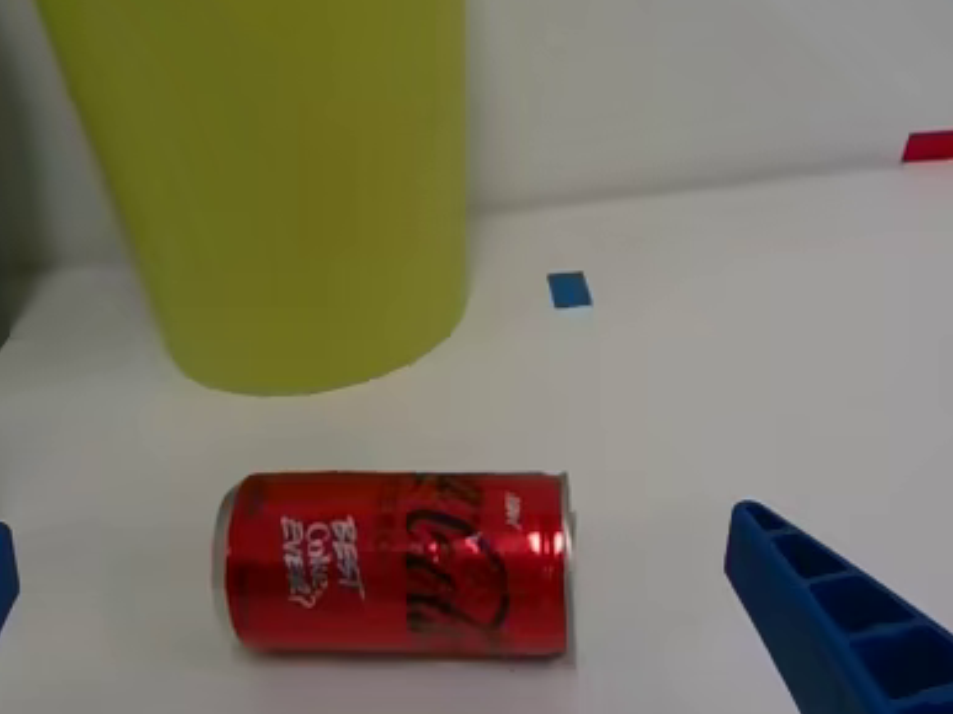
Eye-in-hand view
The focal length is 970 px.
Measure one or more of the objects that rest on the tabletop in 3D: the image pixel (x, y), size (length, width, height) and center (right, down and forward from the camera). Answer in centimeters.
- red soda can: [466, 565]; [10.2, 3.2, 5.4]; [-2.3, 6.7, 29.6] cm

